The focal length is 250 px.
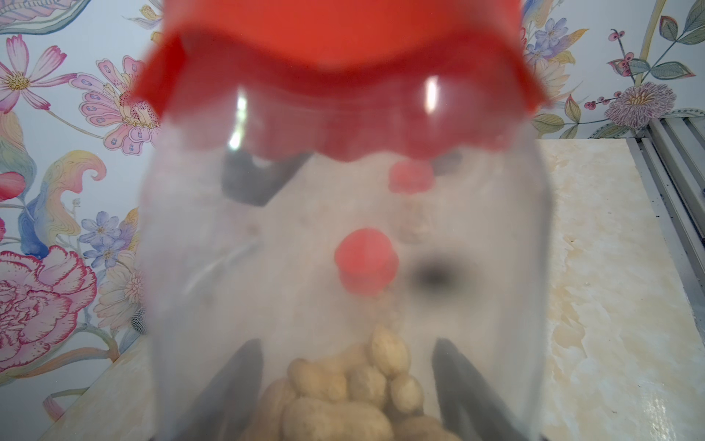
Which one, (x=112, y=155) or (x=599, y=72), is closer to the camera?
(x=112, y=155)

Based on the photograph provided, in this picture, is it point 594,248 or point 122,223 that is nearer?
point 594,248

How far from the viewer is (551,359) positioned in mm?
267

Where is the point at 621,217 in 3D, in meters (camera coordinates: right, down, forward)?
(0.403, 0.004, 0.365)

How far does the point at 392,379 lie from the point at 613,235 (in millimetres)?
451

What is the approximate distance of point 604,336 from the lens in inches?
10.64

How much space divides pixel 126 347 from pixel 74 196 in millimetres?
245

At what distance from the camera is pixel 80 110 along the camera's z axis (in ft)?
1.132

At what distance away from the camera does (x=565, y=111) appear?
554 millimetres

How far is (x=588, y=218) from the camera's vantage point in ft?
1.238

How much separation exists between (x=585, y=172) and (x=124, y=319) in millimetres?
836

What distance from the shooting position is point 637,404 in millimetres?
228

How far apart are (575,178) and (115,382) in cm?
82.0

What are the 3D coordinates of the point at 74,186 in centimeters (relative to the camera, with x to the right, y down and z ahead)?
(-38.7, -3.7, 34.7)

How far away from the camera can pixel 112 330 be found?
0.401m

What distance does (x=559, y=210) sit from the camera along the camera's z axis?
40.2 centimetres

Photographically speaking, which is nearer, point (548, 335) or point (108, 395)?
point (548, 335)
